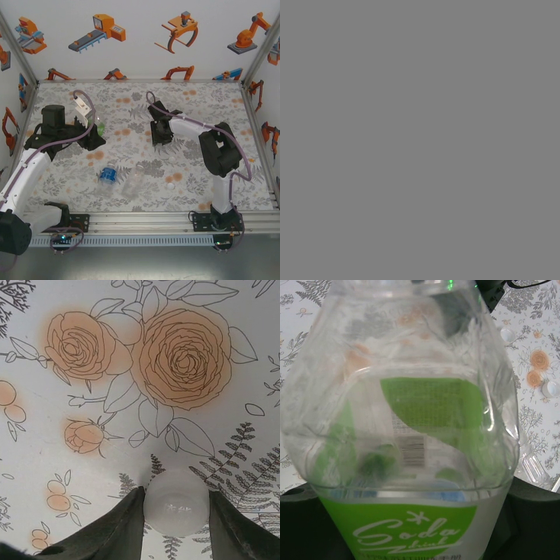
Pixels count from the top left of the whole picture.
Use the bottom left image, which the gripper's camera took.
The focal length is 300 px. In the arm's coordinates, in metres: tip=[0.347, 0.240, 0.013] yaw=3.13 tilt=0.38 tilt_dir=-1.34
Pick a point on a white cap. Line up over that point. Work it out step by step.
White cap: pixel (177, 503)
Going straight down, the gripper lands at: (176, 495)
Error right in the picture: about 0.002 m
Error up in the picture: about 0.007 m, after correcting for the viewing angle (in raw pixels, the point is below the landing spot)
Picture right, in the arm's axes = (cos(yaw), sin(yaw)) = (cos(3.13), sin(3.13)) = (-1.000, 0.012)
Picture up, in the arm's axes = (-sin(yaw), cos(yaw)) = (-0.012, -1.000)
Move = error right * picture right + error up * picture up = 0.002 * (-1.000, 0.012) + 0.007 * (-0.012, -1.000) = (-0.002, -0.007) m
Target = tip + move = (0.347, 0.240) + (-0.002, -0.007) = (0.345, 0.233) m
Distance to move = sqrt((-0.002)^2 + (-0.007)^2) = 0.007 m
Already lined up (within 0.02 m)? 0.007 < 0.02, so yes
